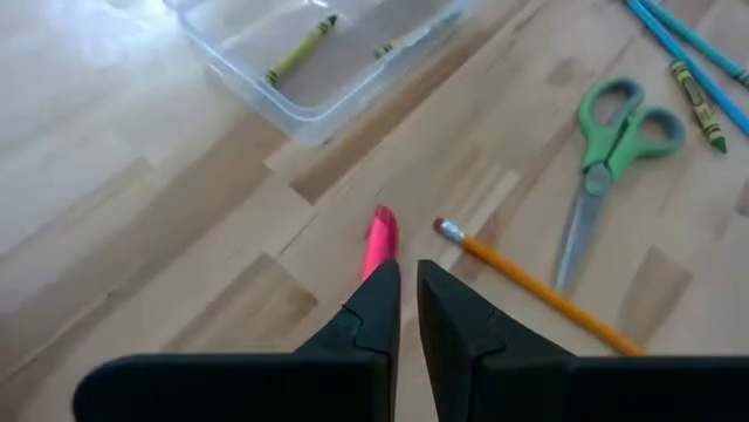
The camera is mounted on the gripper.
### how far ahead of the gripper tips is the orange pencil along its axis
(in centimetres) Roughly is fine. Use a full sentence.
Along the gripper's pointing direction, the orange pencil lies ahead of the fingertips by 12 centimeters.

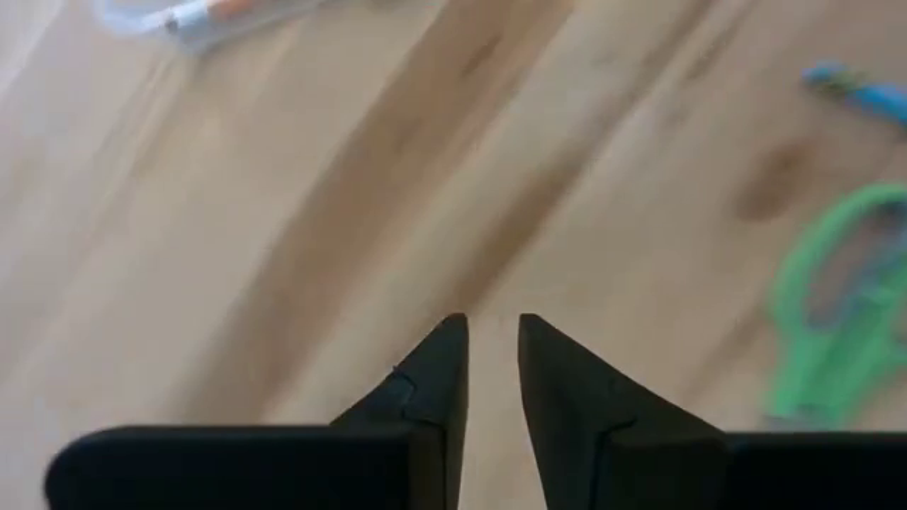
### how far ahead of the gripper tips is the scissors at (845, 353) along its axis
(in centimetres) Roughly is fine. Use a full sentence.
Along the gripper's pointing direction, the scissors at (845, 353) lies ahead of the fingertips by 6 centimeters.

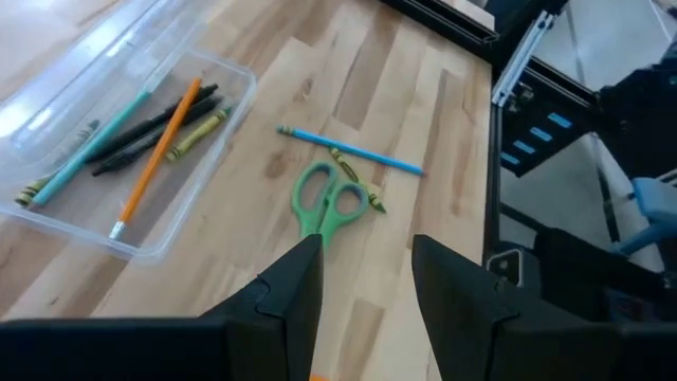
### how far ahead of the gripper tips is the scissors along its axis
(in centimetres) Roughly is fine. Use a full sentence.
Along the gripper's pointing direction, the scissors lies ahead of the fingertips by 21 centimeters.

